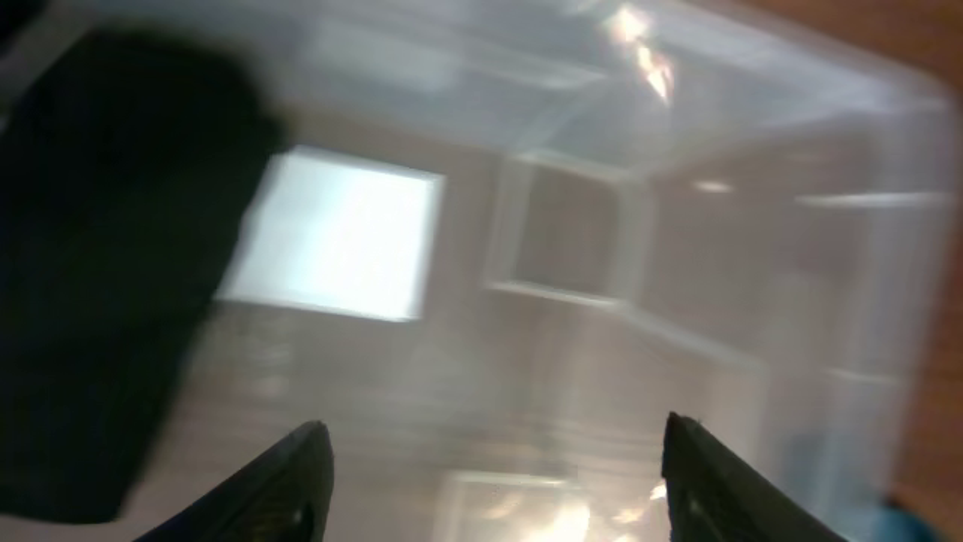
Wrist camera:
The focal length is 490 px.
Operator: how far left or right do the fingers have to go to be in line with the label at (339, 234)
Round it.
Robot: Left: 0.07 m.
Operator: State the distance between the gripper fingertips and the black garment at (104, 258). Round it.
Robot: 0.21 m.
Operator: how far till the fingertips are even with the label at (339, 234)
Round it.
Robot: 0.16 m.
